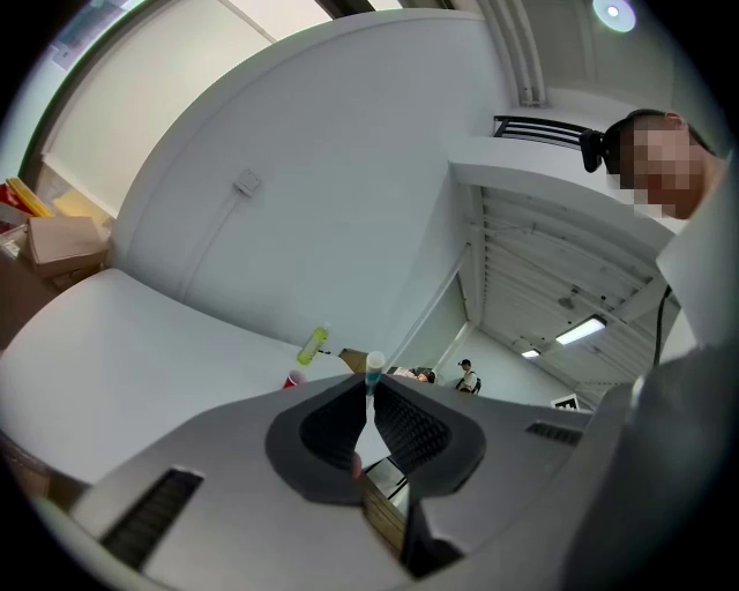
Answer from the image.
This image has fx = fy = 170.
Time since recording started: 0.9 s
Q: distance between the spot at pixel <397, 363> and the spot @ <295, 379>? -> 2.49 m
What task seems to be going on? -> Handling a small object with a gripper
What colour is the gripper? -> Grey and black
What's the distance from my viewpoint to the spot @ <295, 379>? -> 0.49 m
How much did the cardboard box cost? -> Can't tell from the photo
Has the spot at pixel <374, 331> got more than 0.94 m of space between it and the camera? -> Yes
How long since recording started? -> It has been 0.9 s since recording started.
